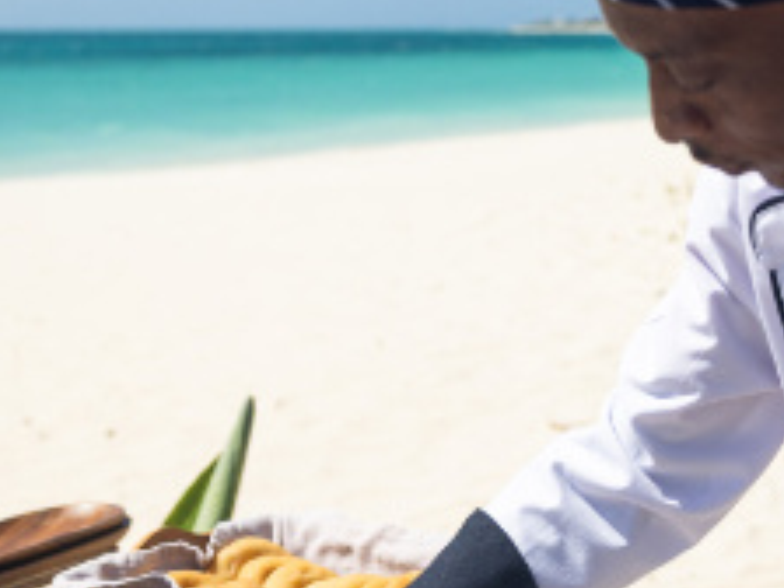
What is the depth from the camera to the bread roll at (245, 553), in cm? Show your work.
Edges: (208, 571), (282, 546)
True span across the view ≈ 11.7 cm
Apparent span = √((282 − 208)² + (571 − 546)²) = 78 px
Focal length ≈ 1690 px
Depth = focal length × true span ÷ apparent span = 1690 × 11.7 ÷ 78 = 253.5 cm
